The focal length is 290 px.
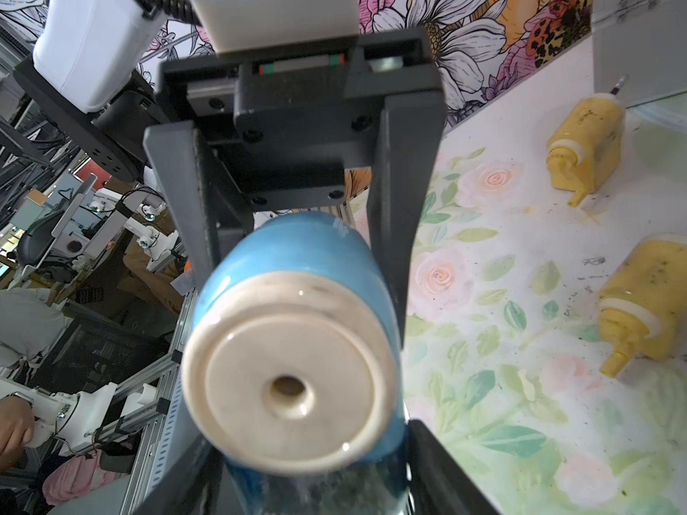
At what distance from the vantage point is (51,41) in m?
0.215

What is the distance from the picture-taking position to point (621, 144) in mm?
403

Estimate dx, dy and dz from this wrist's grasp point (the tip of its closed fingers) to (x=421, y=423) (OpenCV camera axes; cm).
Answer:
(3.3, -0.6, -0.2)

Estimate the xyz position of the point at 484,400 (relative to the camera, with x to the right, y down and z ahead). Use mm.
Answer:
(148, 142, 320)

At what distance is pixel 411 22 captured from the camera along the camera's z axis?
0.537m

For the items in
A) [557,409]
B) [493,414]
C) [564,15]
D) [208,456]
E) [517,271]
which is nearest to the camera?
[208,456]

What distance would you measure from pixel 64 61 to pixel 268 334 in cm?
32.0

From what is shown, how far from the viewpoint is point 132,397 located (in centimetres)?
68.9

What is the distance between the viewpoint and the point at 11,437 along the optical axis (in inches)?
21.13

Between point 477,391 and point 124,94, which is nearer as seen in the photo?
point 124,94

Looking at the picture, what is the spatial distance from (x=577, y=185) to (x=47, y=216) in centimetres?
74.9

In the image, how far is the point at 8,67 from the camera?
44.1 cm

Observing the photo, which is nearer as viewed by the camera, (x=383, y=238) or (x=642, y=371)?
(x=383, y=238)

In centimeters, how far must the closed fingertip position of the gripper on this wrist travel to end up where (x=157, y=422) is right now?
70.3

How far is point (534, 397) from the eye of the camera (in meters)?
0.301

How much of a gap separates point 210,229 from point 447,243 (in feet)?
1.347

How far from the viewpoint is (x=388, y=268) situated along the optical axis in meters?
0.111

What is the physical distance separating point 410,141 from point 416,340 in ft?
1.100

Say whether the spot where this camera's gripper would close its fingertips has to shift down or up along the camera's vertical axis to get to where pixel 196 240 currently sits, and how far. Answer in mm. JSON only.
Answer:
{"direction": "up", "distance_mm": 60}

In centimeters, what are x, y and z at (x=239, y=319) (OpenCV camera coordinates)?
(-2.4, 1.3, 6.3)

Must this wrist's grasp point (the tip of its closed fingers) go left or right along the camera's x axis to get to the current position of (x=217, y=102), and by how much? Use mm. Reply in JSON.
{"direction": "left", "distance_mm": 40}

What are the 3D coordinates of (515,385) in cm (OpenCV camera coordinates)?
(17.5, 12.4, 31.3)

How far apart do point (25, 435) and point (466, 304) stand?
0.939 m

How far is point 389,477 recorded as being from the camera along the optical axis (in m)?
0.086

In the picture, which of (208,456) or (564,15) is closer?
(208,456)

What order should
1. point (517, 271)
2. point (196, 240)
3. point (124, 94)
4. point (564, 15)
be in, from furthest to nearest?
point (564, 15) > point (517, 271) > point (124, 94) > point (196, 240)

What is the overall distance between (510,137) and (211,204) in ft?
1.765
